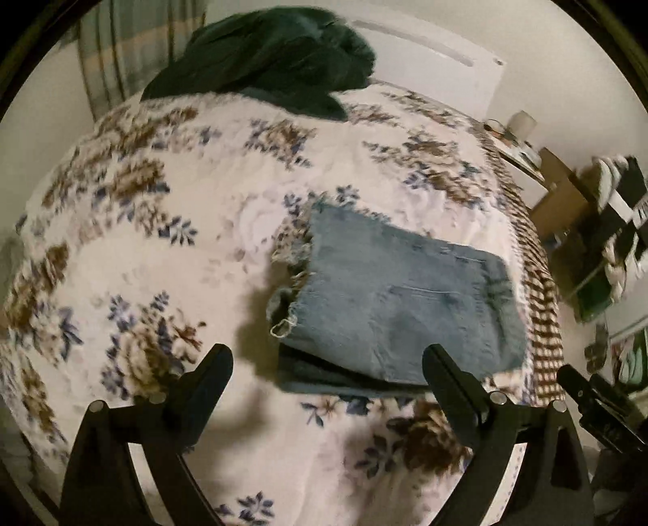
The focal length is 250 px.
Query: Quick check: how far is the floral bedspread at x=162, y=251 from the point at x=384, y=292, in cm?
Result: 40.5 centimetres.
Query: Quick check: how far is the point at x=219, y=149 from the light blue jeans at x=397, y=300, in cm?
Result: 57.6 centimetres.
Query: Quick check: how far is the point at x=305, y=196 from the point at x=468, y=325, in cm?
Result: 40.2 centimetres.
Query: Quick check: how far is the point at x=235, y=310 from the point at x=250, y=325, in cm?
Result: 3.7 centimetres.
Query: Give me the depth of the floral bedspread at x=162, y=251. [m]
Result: 0.403 metres.
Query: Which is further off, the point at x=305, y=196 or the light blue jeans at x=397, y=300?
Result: The point at x=305, y=196.
